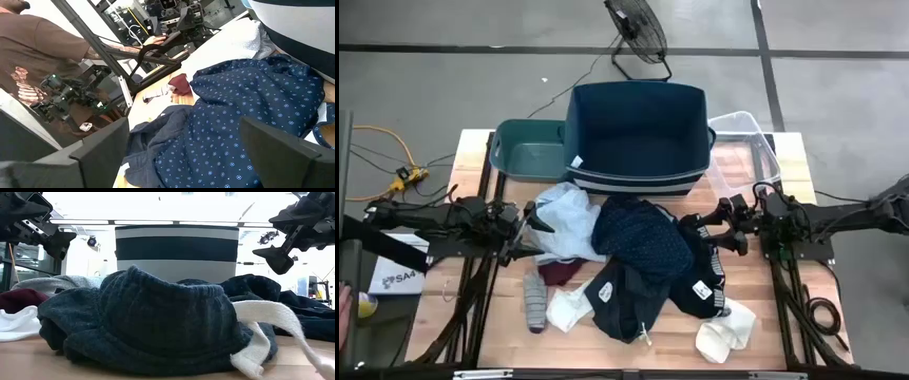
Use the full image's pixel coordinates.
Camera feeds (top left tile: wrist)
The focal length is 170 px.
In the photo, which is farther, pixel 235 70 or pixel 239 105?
pixel 235 70

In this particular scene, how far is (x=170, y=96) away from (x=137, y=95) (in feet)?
0.823

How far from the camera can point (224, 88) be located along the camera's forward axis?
27.9 cm

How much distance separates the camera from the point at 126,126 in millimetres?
104

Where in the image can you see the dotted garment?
(247,113)

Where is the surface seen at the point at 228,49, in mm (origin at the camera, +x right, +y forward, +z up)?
(133, 388, 104)

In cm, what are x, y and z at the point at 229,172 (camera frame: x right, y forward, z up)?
(7.0, 20.0, -9.2)

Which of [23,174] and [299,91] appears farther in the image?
[299,91]

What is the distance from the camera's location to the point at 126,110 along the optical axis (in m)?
0.702

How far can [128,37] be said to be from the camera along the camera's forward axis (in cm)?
359.5

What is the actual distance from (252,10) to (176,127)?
47.2 cm

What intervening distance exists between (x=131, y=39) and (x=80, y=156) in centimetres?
384.5

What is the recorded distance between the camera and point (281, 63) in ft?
0.931

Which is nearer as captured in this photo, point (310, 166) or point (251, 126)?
point (310, 166)

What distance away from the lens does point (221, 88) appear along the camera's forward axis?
0.282 meters

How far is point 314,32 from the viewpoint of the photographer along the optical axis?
0.194 metres

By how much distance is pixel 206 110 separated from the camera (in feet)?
0.849

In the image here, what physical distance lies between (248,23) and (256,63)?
0.139 m
